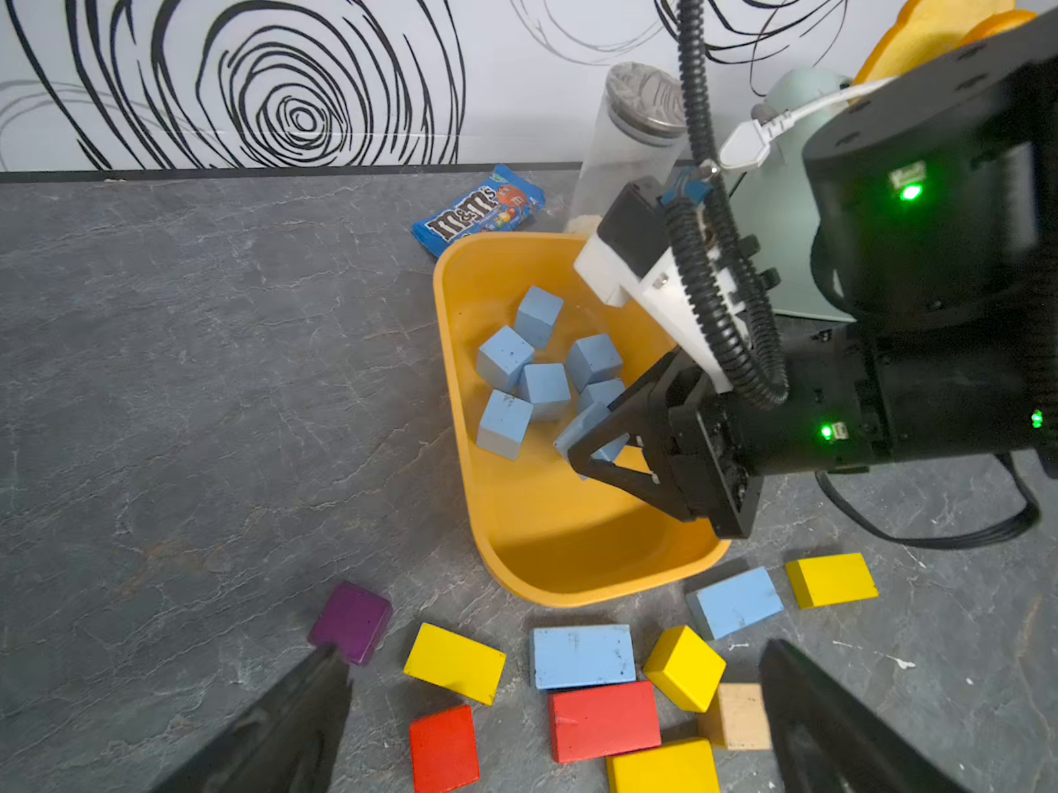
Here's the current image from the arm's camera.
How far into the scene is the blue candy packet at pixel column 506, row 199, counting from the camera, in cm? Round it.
Roughly 43cm from the viewpoint.
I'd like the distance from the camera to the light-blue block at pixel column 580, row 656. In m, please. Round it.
0.26m or so.
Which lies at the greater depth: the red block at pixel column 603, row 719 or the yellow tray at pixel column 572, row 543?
That would be the yellow tray.
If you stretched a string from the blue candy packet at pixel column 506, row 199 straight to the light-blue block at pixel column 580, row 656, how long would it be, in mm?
They're about 367mm apart.
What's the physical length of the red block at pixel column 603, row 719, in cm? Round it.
Somewhere around 6cm.
